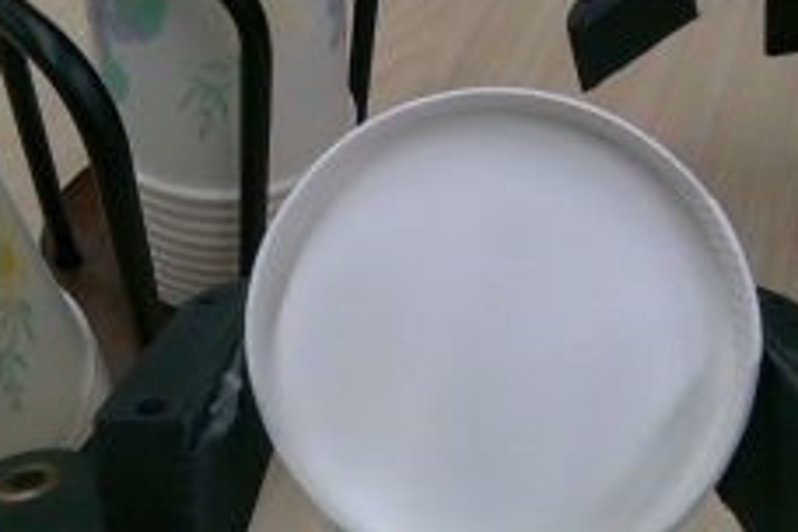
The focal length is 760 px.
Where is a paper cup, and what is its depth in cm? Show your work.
Pixel: (505, 309)
Edges: (246, 339), (757, 339)
Apparent size = 757 − 246 = 511 px
Physical size ≈ 5.1 cm
Depth = focal length × physical size / apparent size = 760 × 5.1 / 511 = 7.6 cm
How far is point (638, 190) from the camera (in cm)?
7.8
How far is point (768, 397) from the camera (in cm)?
7.5
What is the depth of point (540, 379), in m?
0.08
